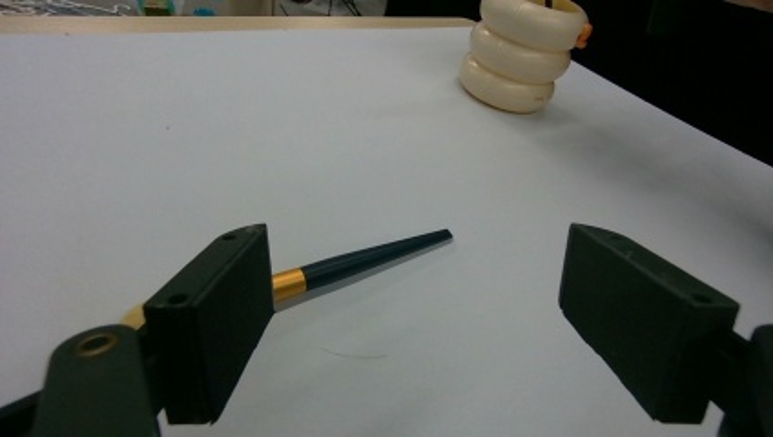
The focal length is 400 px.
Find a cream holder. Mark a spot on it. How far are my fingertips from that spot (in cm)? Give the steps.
Where the fingertips would meet: at (420, 244), depth ≈ 11.4 cm
Cream holder: at (524, 37), depth ≈ 35.4 cm
Ahead = object depth − fingertip depth = 35.4 − 11.4 = 24.0 cm
Right of the fingertips ≈ 11.4 cm
Down from the fingertips ≈ -17.1 cm
Distance = √(ahead² + right² + down²) = √(24.0² + 11.4² + (-17.1)²) = 31.6 cm
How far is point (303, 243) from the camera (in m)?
0.23
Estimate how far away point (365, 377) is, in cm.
18.0
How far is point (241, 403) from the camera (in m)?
0.16
